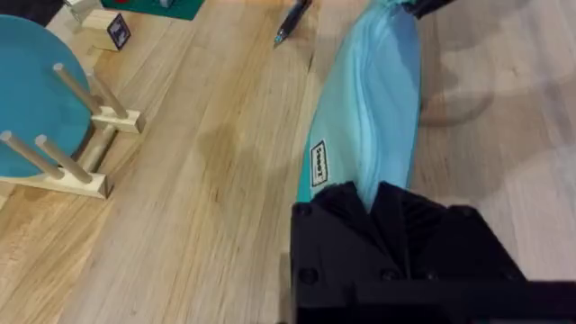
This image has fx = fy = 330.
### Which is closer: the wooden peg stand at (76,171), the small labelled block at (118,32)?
wooden peg stand

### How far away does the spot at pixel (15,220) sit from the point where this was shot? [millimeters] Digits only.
264

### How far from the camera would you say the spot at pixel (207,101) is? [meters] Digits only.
0.324

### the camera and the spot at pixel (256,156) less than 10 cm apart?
no

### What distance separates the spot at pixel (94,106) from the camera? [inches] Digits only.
11.5

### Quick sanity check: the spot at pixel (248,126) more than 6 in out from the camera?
yes

